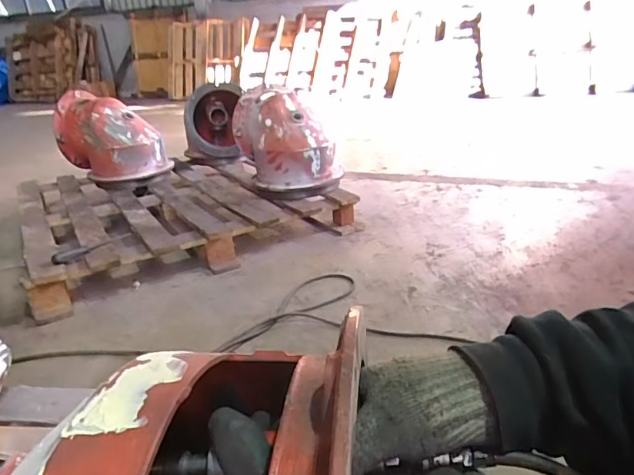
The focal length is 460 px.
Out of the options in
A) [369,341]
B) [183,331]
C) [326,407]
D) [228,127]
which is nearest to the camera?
[326,407]

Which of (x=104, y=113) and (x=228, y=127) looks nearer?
(x=104, y=113)

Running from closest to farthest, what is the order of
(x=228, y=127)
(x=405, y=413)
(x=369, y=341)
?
(x=405, y=413)
(x=369, y=341)
(x=228, y=127)

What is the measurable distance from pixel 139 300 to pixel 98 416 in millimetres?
1082

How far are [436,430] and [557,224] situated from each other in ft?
4.52

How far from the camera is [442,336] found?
1.02 m

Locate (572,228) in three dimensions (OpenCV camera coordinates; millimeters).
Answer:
(807, -28, 1429)

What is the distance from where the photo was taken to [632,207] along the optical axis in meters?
1.54

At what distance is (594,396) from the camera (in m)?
0.28

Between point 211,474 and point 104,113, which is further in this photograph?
point 104,113

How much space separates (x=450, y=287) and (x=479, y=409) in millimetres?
956

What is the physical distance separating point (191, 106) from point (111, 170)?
0.42 m

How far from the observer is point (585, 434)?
0.29m

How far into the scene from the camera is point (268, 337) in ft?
3.56

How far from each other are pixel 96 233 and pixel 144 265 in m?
0.20

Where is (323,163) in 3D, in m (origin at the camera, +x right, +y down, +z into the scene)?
(0.023, -0.246, 1.526)

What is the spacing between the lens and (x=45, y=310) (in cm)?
123.7

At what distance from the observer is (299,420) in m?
0.25

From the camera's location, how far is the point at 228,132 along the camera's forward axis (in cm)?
217.5

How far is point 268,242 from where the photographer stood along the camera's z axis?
1.54 meters

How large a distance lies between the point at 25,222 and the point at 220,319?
884 mm

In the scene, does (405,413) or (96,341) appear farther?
(96,341)

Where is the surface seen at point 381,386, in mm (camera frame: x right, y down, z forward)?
(43, 100, 309)
